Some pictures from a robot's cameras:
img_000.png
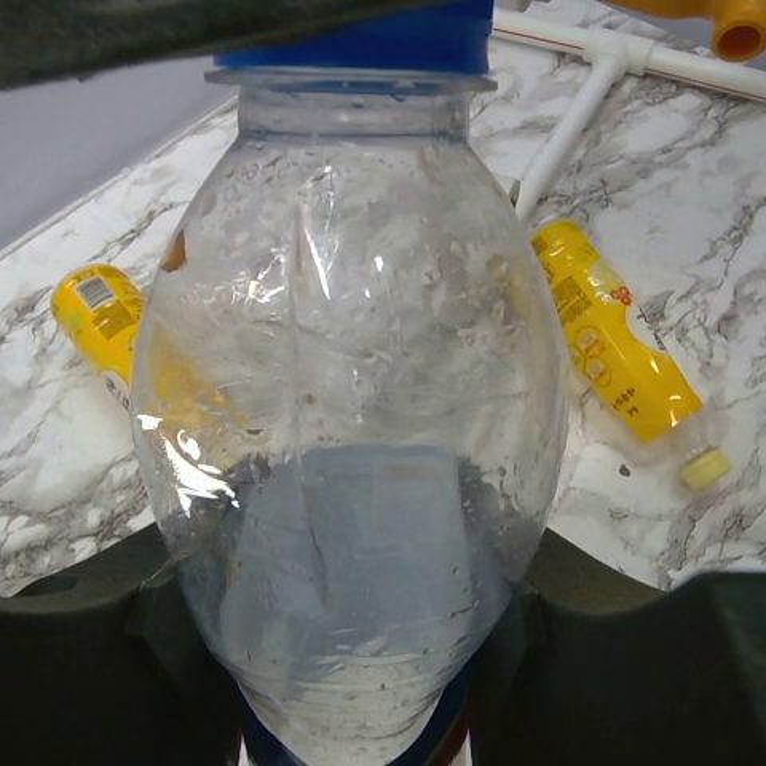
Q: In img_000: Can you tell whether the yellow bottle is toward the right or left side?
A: Right
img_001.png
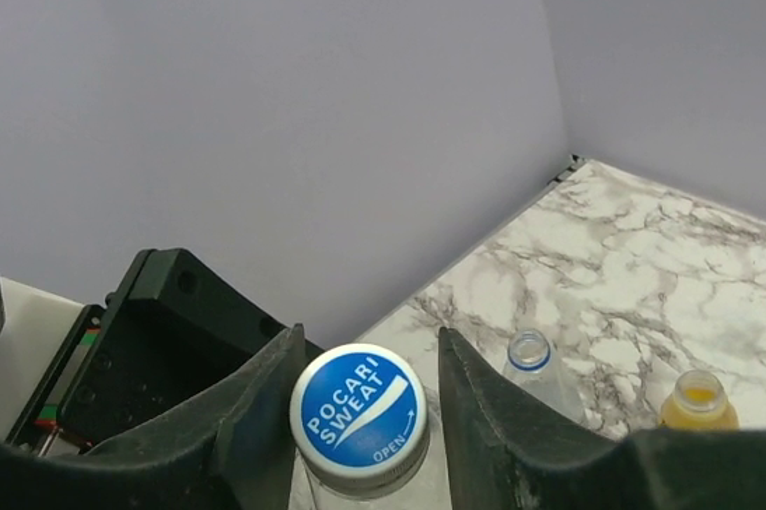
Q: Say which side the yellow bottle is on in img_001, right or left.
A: Right
